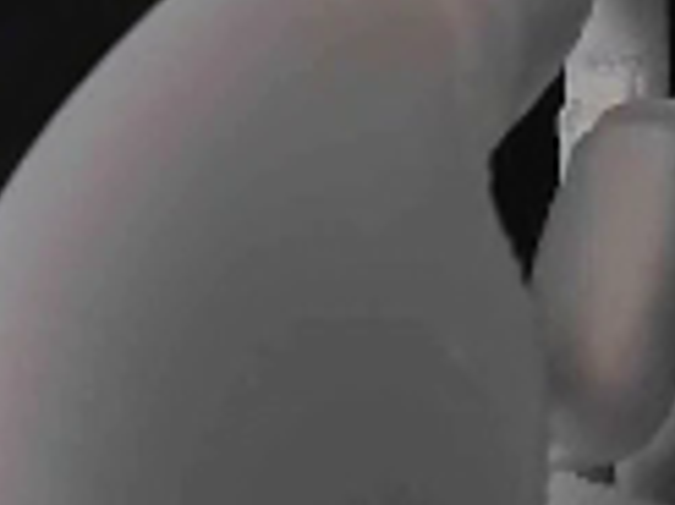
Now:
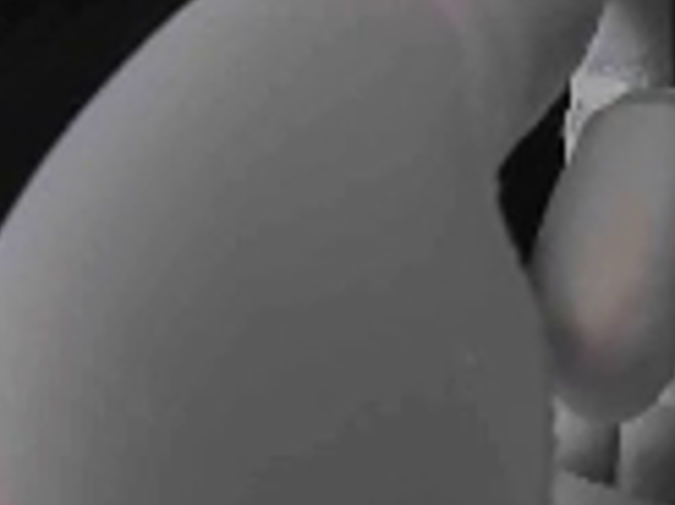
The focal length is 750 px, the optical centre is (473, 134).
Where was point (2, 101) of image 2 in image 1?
[19, 60]
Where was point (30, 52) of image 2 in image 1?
[45, 12]
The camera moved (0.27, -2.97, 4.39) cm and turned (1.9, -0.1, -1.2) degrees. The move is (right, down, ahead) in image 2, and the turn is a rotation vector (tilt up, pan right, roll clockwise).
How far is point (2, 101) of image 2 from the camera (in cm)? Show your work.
In image 1: (19, 60)
Lens distortion: too large to triangulate
Depth ~ 88.9 cm
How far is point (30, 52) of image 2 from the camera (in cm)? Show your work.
In image 1: (45, 12)
Lens distortion: too large to triangulate
Depth ~ 91.1 cm
